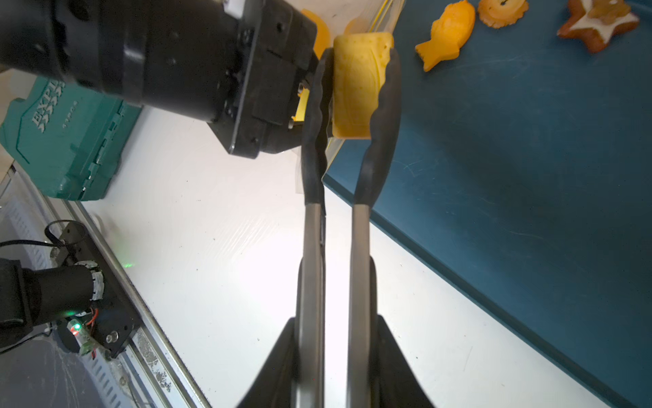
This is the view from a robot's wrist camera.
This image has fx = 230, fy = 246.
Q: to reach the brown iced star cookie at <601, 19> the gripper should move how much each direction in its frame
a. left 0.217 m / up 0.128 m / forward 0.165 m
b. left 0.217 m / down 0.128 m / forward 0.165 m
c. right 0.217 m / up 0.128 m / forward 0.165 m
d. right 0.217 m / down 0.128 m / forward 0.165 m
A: c
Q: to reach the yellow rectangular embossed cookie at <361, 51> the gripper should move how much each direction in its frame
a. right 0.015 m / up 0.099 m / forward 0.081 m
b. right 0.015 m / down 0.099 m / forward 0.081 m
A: a
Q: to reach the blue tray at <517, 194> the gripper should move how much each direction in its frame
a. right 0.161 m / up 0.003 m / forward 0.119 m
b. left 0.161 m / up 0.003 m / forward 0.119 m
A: a
